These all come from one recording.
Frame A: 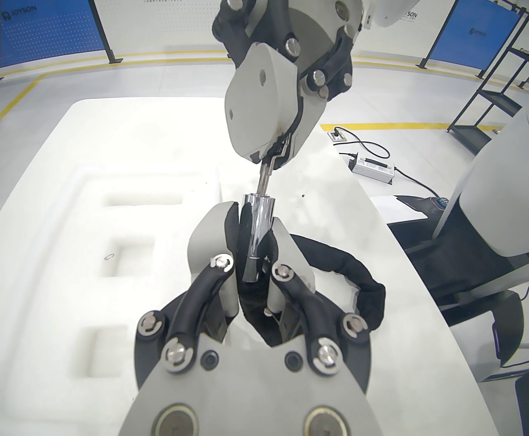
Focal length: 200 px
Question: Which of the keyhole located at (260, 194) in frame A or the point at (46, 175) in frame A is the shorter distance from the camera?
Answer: The keyhole located at (260, 194) in frame A

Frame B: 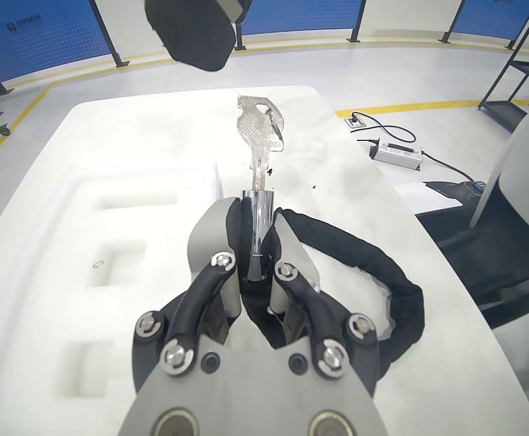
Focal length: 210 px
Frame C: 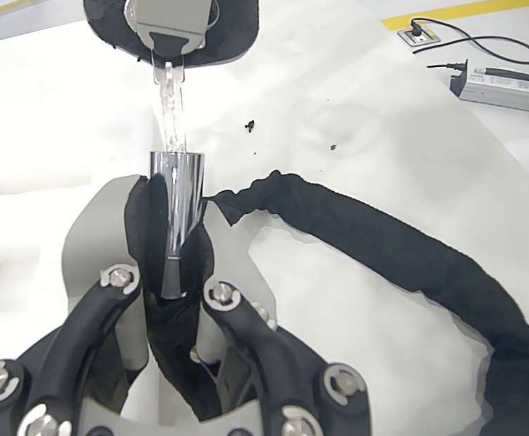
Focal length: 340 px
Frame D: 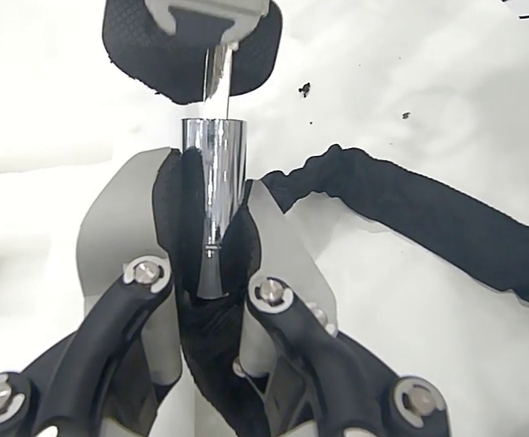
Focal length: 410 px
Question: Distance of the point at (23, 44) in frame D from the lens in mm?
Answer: About 384 millimeters

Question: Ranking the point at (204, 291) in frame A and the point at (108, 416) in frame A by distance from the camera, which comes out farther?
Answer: The point at (108, 416) in frame A

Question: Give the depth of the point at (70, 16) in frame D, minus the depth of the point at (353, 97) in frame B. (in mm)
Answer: -1356 millimeters

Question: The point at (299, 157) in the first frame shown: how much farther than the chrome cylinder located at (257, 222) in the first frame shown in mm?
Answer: About 299 millimeters

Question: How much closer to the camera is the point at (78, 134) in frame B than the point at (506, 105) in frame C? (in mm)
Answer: 844 millimeters

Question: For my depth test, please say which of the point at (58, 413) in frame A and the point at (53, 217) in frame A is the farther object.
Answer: The point at (53, 217) in frame A

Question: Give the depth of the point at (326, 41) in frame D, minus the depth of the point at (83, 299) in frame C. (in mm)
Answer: 269 millimeters

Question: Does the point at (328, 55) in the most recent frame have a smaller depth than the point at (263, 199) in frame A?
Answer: No

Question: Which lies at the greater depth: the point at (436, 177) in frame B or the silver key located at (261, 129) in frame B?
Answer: The point at (436, 177) in frame B

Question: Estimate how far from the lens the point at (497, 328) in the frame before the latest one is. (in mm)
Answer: About 188 millimeters

